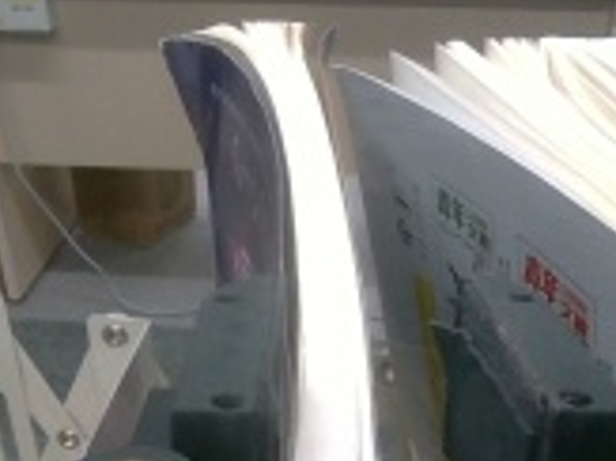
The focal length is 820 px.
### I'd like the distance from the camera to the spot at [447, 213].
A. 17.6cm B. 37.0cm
A

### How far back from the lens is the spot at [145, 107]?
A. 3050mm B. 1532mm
B

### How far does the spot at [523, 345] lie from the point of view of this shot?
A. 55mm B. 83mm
B

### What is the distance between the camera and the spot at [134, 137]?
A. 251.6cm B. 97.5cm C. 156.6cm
C

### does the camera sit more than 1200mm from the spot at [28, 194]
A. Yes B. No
A

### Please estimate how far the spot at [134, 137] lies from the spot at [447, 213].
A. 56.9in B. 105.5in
A

